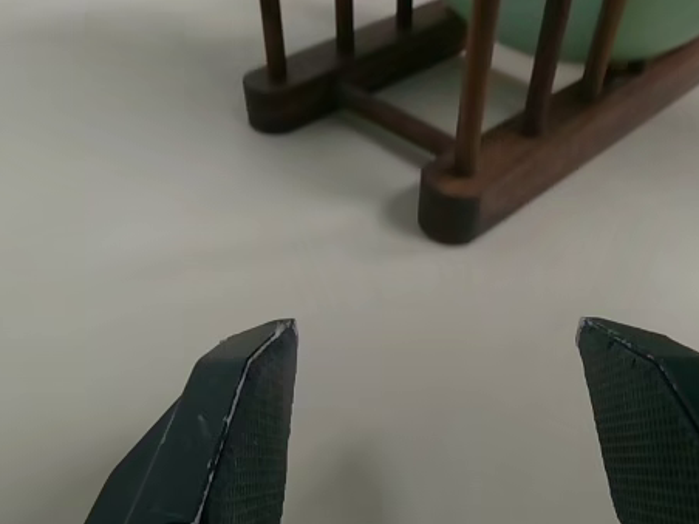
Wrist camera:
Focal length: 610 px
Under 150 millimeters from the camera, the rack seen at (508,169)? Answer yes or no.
no
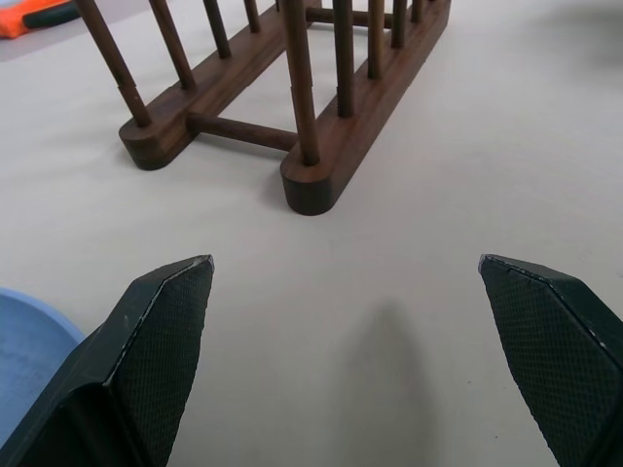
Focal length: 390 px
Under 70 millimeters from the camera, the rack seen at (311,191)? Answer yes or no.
no
